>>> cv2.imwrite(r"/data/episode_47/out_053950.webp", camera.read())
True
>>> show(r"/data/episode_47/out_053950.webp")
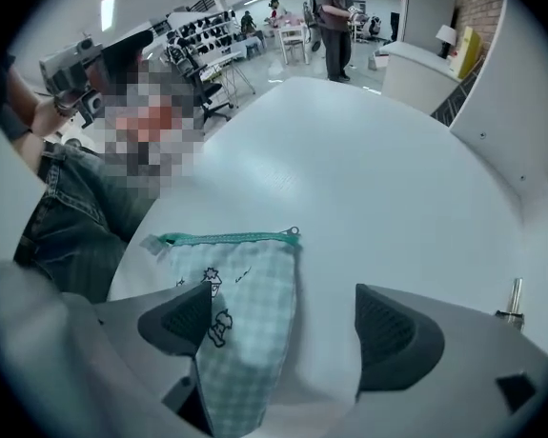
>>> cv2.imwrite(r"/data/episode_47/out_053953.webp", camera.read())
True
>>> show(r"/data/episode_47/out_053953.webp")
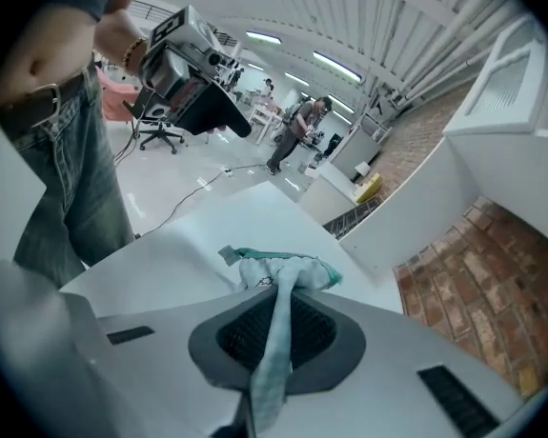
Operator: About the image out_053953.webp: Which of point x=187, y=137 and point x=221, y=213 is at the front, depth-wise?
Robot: point x=221, y=213
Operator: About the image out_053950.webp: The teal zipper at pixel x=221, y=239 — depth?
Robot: 5.3 in
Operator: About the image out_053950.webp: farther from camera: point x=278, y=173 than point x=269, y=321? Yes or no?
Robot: yes
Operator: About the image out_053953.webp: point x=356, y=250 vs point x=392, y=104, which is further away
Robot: point x=392, y=104
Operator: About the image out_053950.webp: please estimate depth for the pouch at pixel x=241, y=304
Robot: 3.5 in
